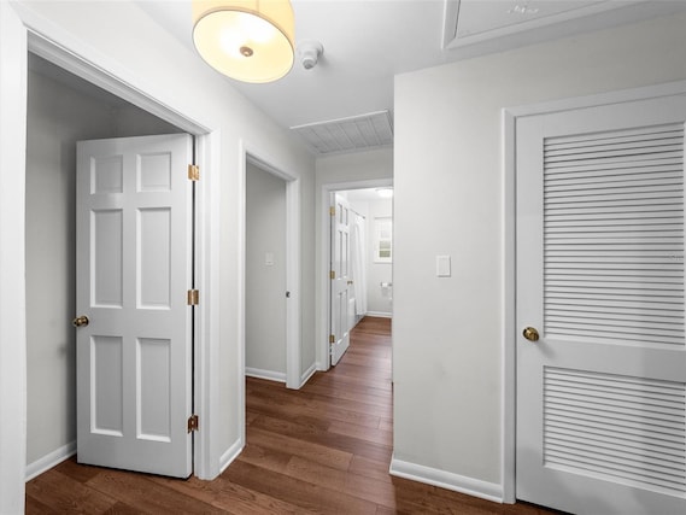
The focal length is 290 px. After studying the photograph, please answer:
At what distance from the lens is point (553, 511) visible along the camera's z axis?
5.06ft

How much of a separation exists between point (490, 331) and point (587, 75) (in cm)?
135

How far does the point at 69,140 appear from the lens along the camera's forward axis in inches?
69.9

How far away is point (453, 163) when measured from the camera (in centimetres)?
166

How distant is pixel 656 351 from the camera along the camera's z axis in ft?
4.63

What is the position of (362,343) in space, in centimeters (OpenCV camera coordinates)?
(27, 130, 441)

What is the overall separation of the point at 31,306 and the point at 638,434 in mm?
3255

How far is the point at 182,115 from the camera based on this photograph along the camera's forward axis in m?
1.42

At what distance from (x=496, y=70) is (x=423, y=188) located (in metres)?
0.70

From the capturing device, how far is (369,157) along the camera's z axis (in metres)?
3.00

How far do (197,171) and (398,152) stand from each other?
1195 mm

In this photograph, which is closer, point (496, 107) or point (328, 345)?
point (496, 107)

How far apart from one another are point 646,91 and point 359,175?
2.02 metres

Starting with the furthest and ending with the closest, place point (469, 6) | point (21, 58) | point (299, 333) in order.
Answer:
1. point (299, 333)
2. point (469, 6)
3. point (21, 58)

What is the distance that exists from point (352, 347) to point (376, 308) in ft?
7.35

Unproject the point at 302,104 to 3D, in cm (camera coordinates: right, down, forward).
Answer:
(-31, -112, 209)

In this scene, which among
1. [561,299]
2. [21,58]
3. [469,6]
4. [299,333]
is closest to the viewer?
[21,58]

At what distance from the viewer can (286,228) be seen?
2815 millimetres

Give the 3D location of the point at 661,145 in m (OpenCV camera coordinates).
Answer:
(1.45, -0.51, 1.41)

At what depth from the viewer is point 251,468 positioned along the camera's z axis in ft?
5.73

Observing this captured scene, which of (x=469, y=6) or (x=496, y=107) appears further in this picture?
(x=496, y=107)

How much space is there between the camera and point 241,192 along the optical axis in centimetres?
192
